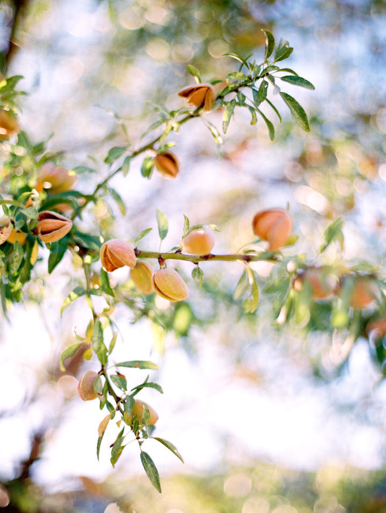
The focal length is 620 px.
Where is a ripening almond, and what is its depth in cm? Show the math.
Pixel: (273, 227)
Opposite edges: (262, 210), (284, 245)
Size in the image = sqrt((284 - 262)^2 + (245 - 210)^2) = 41 px
Real size ≈ 4.0 cm
Distance from the camera = focal length * real size / size in the image = 620 * 4.0 / 41 = 60.5 cm
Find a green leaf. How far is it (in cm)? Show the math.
Pixel: (99, 343)
Opposite edges: (96, 321), (103, 364)
Size in the image = sqrt((103 - 96)^2 + (364 - 321)^2) = 44 px
Real size ≈ 4.0 cm
Distance from the camera = focal length * real size / size in the image = 620 * 4.0 / 44 = 56.4 cm
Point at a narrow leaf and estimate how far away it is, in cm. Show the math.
Pixel: (138, 364)
Opposite edges: (115, 364), (157, 365)
Size in the image = sqrt((157 - 115)^2 + (365 - 364)^2) = 42 px
Real size ≈ 4.0 cm
Distance from the camera = focal length * real size / size in the image = 620 * 4.0 / 42 = 59.0 cm
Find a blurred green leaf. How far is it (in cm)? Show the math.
Pixel: (150, 470)
Opposite edges: (142, 451), (160, 492)
Size in the image = sqrt((160 - 142)^2 + (492 - 451)^2) = 45 px
Real size ≈ 3.9 cm
Distance from the camera = focal length * real size / size in the image = 620 * 3.9 / 45 = 53.7 cm
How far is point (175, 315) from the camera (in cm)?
81.8
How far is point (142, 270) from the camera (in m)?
0.619
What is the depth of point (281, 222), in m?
0.599
